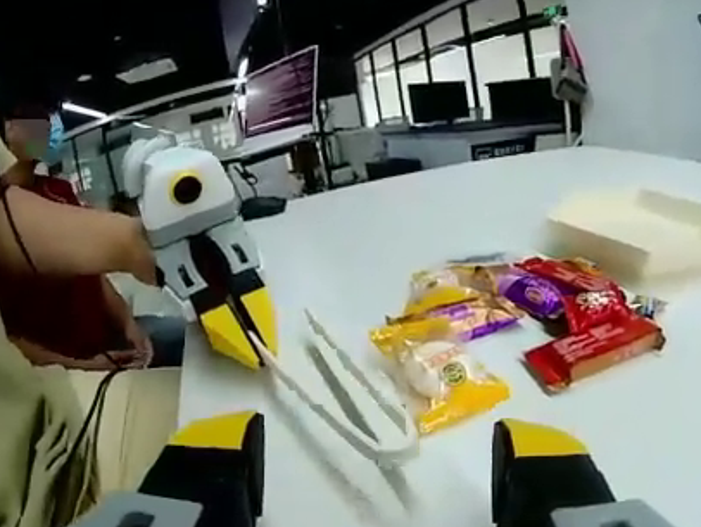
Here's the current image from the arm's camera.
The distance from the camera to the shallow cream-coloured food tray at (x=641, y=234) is 0.295 meters.
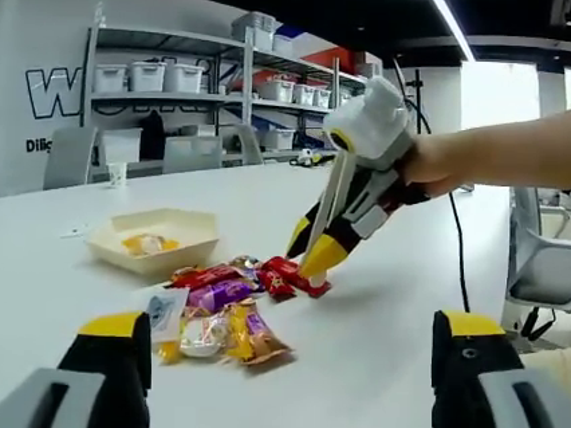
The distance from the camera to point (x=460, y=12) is 2.742 meters.
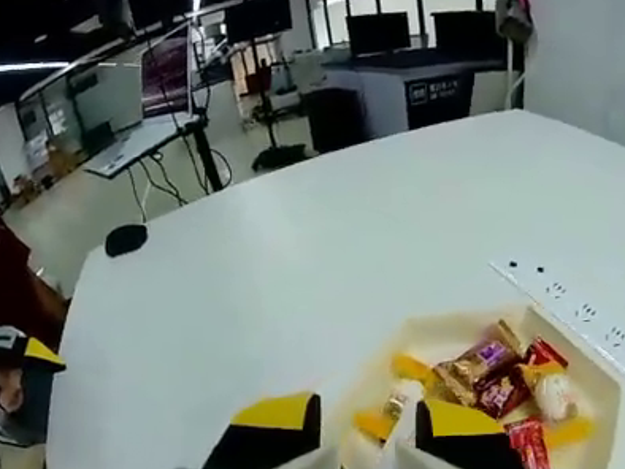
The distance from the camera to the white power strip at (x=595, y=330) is 0.221 meters.
